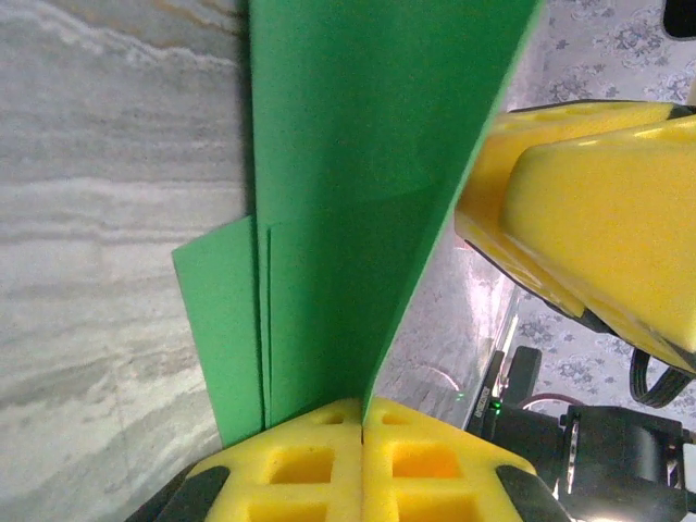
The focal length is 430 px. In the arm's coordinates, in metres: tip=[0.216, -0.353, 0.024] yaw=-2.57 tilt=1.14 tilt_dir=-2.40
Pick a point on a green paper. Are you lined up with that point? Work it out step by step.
Green paper: pixel (375, 91)
Going straight down, the gripper lands at: (310, 407)
Gap right in the image ≈ -0.008 m (measured in the arm's xy plane; from this camera angle, the point appears right of the landing spot)
Gap up in the image ≈ 0.066 m
Image right, in the arm's axes = (cos(yaw), sin(yaw)) = (cos(-2.57), sin(-2.57)) = (-0.841, -0.541)
Image up, in the arm's axes = (-sin(yaw), cos(yaw)) = (0.541, -0.841)
Move = gap right × image right + gap up × image up = -0.008 × (-0.841, -0.541) + 0.066 × (0.541, -0.841) = (0.042, -0.051) m
Goal = tip + move = (0.216, -0.353) + (0.042, -0.051) = (0.258, -0.404) m
Length of the move = √(0.042² + (-0.051)²) = 0.066 m
Lined up (within 0.02 m)? 0.066 ≥ 0.02, so no
